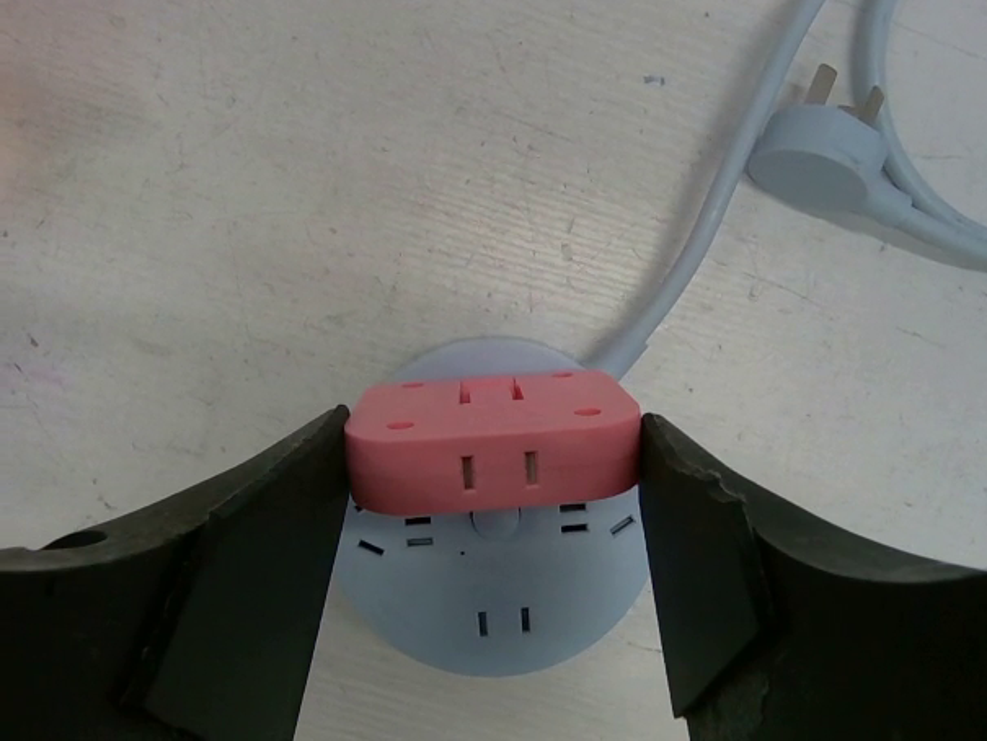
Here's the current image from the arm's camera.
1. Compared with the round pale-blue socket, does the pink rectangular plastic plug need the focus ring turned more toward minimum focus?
yes
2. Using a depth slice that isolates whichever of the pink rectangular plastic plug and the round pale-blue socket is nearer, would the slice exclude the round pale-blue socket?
yes
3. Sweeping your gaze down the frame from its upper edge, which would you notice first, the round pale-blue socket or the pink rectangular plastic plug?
the pink rectangular plastic plug
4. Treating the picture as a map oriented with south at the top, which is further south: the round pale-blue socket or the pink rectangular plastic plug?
the pink rectangular plastic plug
